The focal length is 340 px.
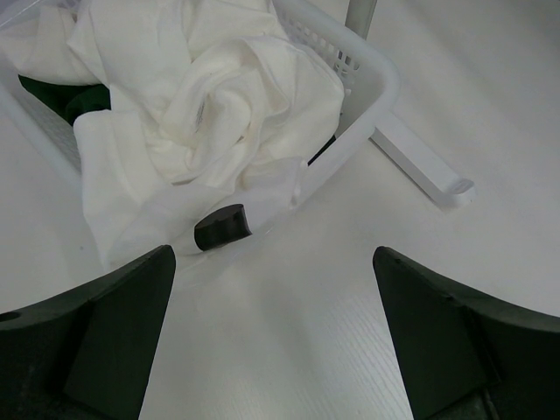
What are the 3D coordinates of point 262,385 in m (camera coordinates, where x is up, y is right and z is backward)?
(-0.154, -0.017, -0.304)

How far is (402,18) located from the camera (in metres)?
0.44

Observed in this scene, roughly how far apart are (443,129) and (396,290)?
1.036ft

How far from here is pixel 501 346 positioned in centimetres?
6.7

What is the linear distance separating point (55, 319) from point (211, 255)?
16.7 cm

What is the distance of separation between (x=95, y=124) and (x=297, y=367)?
26.0 centimetres

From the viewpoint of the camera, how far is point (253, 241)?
0.791 feet

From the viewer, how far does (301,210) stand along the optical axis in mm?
358

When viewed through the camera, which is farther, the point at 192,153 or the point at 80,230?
the point at 80,230

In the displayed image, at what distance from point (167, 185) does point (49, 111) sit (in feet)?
0.66

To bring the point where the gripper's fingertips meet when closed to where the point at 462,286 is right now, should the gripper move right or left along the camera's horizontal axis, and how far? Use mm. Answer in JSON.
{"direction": "right", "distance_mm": 55}

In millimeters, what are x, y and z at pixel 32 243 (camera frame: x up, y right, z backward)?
(-33, -268, -363)

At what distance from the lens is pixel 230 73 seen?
0.849 ft

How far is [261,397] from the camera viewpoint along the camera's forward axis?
300 millimetres

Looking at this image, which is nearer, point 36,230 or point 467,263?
point 467,263

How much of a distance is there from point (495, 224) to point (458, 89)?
0.548 feet

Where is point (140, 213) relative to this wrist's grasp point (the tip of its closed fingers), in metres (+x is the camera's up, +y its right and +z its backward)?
(0.019, -0.089, -0.071)

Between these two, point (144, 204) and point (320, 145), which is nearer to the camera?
point (144, 204)

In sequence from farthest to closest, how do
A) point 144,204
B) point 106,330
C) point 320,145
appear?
point 320,145
point 144,204
point 106,330

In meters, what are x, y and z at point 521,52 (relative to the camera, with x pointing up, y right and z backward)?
(0.195, 0.293, -0.411)

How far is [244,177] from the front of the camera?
0.790 ft

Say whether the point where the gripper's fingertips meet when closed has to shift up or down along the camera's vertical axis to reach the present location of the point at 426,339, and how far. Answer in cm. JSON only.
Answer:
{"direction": "down", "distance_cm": 1.8}

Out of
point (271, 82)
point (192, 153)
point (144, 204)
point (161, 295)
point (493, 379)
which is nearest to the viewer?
point (493, 379)

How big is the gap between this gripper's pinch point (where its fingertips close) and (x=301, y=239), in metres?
0.20

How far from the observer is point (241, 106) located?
0.815 ft

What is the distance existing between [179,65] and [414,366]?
0.26 meters

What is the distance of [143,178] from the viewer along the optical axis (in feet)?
0.85
